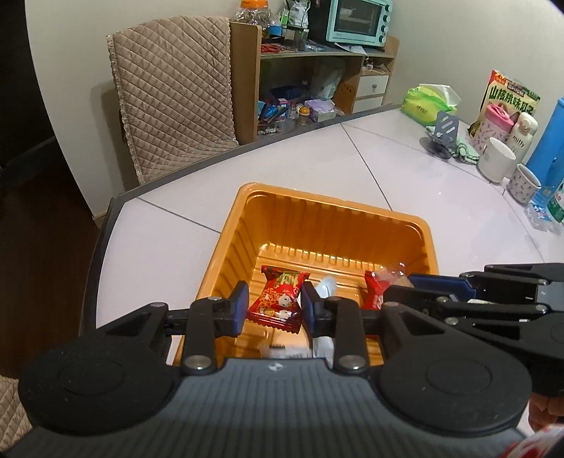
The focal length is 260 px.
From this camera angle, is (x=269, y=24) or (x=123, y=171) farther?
(x=123, y=171)

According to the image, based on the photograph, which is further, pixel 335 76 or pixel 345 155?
pixel 335 76

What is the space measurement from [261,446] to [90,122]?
1221mm

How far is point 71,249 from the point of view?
43.12 inches

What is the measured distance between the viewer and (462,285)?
142 millimetres

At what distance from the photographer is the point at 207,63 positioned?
79.4 centimetres

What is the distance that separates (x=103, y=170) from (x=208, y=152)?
55.2cm

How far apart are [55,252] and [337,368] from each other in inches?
62.83

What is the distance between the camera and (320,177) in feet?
1.32

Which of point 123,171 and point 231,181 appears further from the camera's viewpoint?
point 123,171

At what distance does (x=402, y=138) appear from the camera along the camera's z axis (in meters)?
0.53

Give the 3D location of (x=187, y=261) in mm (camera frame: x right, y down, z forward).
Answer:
(-101, 45, 288)

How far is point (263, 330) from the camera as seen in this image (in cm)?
23.9

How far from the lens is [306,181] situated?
39.5cm

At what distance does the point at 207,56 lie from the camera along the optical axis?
776 millimetres

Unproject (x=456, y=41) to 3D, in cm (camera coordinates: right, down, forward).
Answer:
(85.5, -85.8, 78.9)

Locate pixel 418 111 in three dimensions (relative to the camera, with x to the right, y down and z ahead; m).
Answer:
(0.386, -0.299, 0.587)

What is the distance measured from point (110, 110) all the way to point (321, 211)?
3.489ft

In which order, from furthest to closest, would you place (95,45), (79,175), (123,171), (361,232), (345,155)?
(123,171), (79,175), (95,45), (345,155), (361,232)

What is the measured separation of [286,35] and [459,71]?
0.84m

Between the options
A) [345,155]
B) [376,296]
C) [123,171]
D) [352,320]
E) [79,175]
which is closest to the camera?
[352,320]

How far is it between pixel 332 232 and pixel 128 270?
0.24 m

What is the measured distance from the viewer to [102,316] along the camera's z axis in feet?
0.75
